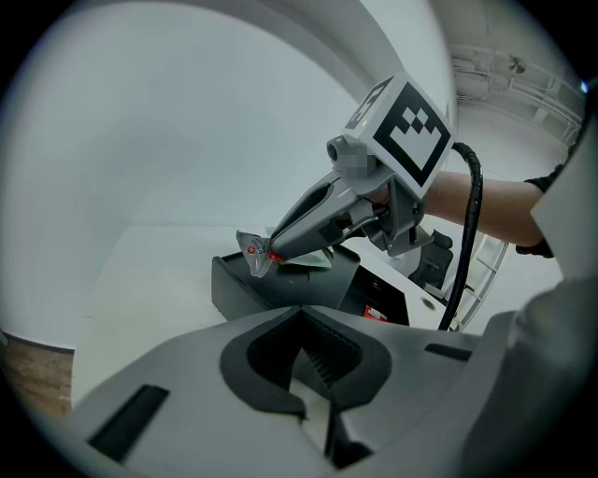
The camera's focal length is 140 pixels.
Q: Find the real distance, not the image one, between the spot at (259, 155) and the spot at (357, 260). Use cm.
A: 36.3 centimetres
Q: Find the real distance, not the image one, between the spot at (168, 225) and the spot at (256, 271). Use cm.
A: 32.9 centimetres
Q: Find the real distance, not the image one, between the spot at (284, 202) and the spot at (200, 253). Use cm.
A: 30.5 centimetres
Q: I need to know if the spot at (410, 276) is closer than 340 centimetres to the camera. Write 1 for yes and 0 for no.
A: 1
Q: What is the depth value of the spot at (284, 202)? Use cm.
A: 46.8 centimetres
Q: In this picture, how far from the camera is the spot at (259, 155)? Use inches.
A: 13.5 inches
